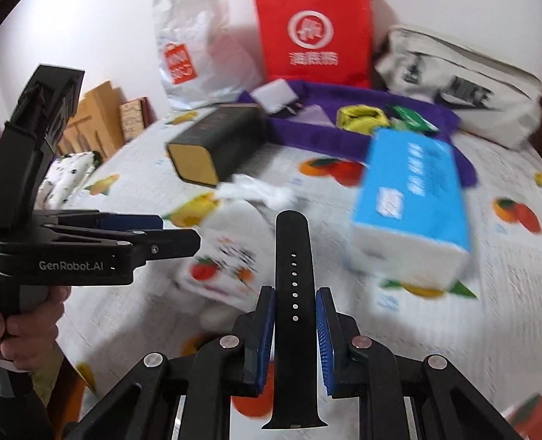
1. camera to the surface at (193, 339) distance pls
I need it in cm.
17.0
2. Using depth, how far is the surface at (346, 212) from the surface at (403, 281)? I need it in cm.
9.4
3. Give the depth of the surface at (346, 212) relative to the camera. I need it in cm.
24.1
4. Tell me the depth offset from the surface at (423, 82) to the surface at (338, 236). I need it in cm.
-11.7
